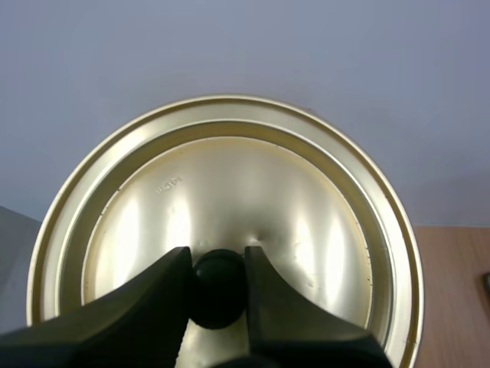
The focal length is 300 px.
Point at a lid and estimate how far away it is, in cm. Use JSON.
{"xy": [208, 172], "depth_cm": 14.6}
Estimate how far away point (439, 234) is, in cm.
37.5
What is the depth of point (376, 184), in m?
0.13
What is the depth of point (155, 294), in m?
0.08
